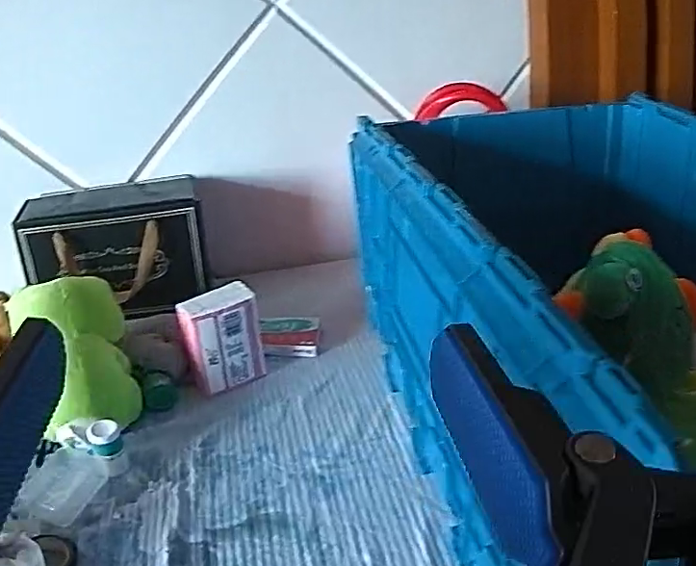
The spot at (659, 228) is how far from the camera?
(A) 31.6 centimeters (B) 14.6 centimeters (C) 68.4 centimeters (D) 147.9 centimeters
(C) 68.4 centimeters
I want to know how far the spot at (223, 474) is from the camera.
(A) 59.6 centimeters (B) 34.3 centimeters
(A) 59.6 centimeters
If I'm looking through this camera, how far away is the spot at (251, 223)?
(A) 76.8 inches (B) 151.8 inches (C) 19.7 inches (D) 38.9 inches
(D) 38.9 inches
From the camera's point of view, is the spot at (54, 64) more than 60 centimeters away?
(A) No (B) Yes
(B) Yes
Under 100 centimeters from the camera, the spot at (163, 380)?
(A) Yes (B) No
(A) Yes
